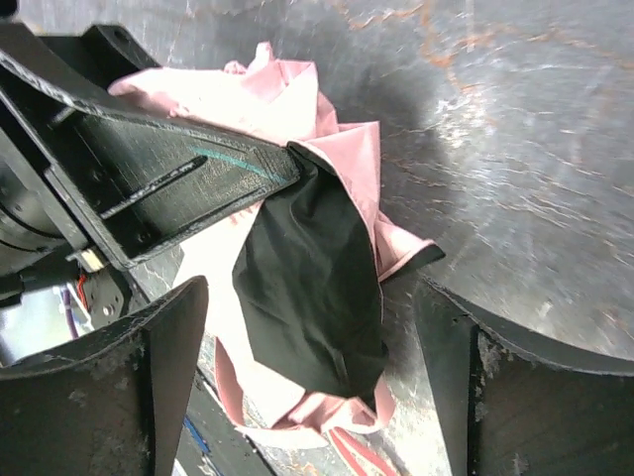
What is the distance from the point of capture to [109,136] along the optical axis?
0.151 m

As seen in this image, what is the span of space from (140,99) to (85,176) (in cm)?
3.7

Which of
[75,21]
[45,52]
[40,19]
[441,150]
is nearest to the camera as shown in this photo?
[45,52]

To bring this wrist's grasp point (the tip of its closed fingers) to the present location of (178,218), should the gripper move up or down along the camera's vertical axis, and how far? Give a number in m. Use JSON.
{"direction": "up", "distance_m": 0.026}

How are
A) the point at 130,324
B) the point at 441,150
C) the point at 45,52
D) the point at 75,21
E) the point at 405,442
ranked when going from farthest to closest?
1. the point at 75,21
2. the point at 405,442
3. the point at 441,150
4. the point at 45,52
5. the point at 130,324

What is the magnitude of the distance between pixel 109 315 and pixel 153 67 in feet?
0.972

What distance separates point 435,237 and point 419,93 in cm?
6.8

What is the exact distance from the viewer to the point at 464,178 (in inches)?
6.93

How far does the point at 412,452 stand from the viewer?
220 millimetres

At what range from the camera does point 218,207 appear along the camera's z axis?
0.511 feet

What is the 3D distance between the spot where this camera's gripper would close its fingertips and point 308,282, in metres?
0.001

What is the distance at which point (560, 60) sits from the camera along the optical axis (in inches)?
5.78

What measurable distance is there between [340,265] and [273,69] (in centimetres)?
7.9

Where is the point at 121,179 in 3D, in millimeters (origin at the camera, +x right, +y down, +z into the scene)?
(-80, -24, 159)

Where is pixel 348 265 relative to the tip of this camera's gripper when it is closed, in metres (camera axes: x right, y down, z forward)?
(0.015, -0.008, 0.001)

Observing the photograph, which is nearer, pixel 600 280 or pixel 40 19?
pixel 600 280

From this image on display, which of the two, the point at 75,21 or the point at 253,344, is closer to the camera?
the point at 253,344

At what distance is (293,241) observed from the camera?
15.0cm

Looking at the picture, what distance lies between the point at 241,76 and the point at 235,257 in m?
0.071

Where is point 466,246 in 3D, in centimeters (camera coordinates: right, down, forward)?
(7.1, 0.3, 18.1)

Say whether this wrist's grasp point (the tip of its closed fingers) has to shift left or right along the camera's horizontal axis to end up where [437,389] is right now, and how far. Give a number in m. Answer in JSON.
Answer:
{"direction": "right", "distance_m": 0.041}

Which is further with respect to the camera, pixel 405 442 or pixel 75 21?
pixel 75 21

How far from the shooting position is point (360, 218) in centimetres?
14.8

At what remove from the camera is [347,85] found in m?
0.202

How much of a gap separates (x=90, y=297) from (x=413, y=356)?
0.364 meters

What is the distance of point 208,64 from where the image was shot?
0.855ft

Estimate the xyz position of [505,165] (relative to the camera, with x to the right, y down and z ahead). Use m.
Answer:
(0.081, -0.032, 0.165)
